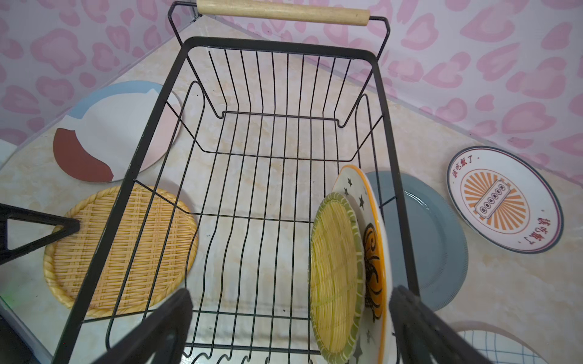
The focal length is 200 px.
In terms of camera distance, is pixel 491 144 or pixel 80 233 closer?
pixel 80 233

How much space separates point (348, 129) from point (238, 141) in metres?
0.24

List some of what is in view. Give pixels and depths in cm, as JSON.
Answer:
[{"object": "grey-blue plate", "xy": [432, 240], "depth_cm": 35.4}, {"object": "green-rimmed woven plate", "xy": [335, 267], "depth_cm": 20.9}, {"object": "white star plate", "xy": [373, 252], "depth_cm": 15.1}]

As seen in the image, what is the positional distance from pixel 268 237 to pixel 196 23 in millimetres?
636

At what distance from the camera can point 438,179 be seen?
0.41 m

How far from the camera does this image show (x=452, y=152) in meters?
0.44

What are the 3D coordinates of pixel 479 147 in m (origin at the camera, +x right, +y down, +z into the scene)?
(0.390, -0.068, 0.419)

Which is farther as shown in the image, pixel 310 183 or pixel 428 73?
pixel 428 73

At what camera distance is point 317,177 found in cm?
40.5

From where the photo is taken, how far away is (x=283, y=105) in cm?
48.0

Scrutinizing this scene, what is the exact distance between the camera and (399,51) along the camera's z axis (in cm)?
44.8

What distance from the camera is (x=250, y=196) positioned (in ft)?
1.26

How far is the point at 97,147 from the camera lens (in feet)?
1.38

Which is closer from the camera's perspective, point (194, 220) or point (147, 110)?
point (194, 220)

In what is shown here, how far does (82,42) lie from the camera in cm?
48.3

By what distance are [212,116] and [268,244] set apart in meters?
0.30

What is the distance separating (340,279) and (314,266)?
0.261 ft

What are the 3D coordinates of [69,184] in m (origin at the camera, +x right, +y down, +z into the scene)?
(-0.420, 0.002, 0.388)
